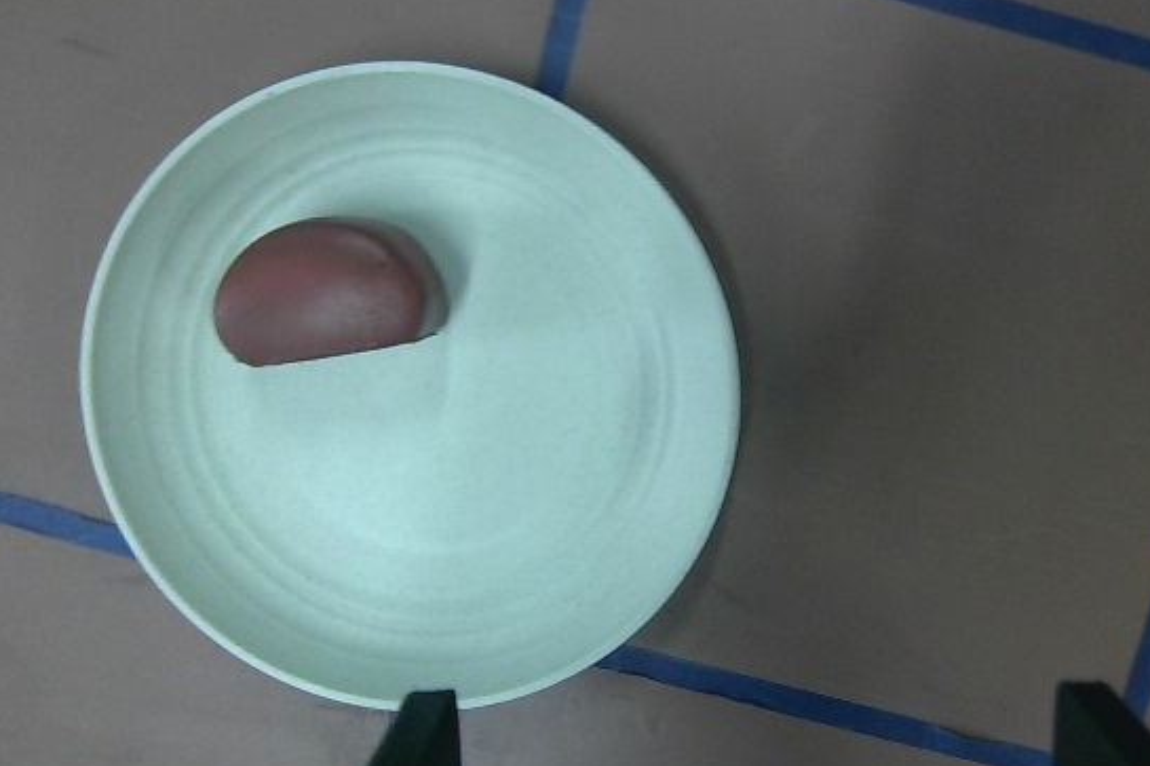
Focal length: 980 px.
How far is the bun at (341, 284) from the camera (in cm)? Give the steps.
Real size ≈ 6.3 cm
Endpoints: (215, 306), (431, 270)
Size in the image = √((431 - 215)² + (306 - 270)²) = 219 px
Depth = focal length × real size / size in the image = 980 × 6.3 / 219 = 28.2 cm
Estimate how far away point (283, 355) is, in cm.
28.3
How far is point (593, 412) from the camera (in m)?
0.321
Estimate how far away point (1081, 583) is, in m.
0.333
